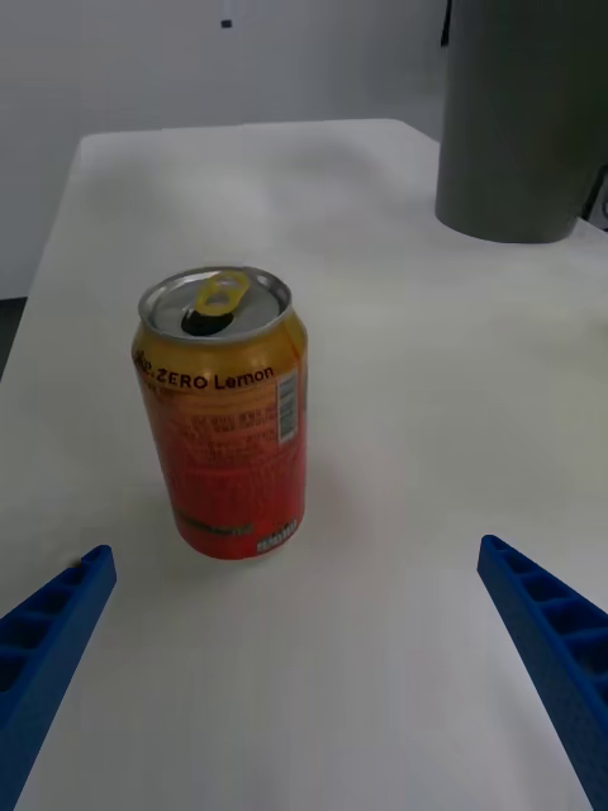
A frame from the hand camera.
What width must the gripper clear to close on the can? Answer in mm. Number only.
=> 60
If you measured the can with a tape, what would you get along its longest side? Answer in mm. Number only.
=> 127
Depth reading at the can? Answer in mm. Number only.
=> 163
